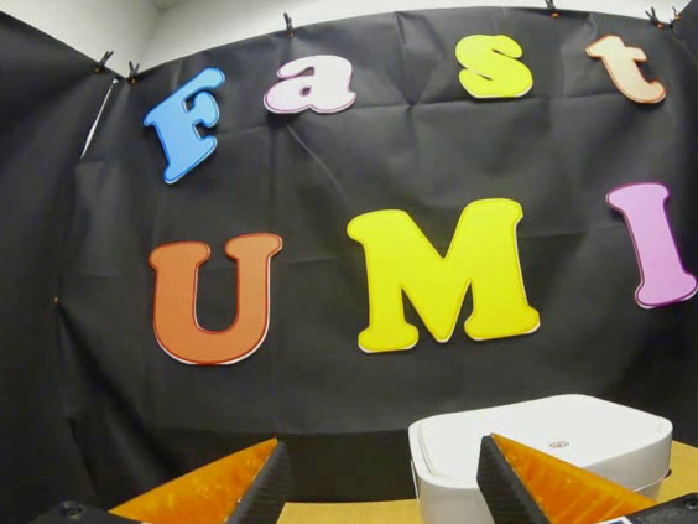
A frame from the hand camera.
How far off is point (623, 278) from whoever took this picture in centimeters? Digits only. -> 61.2
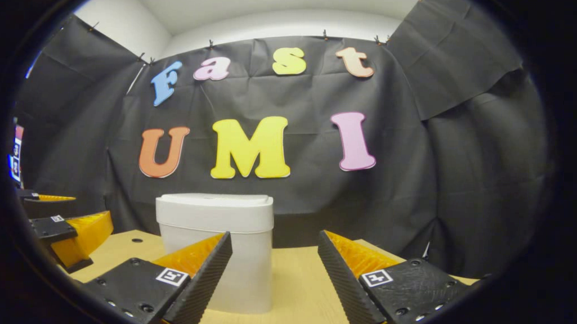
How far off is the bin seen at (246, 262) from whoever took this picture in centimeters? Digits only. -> 22.7
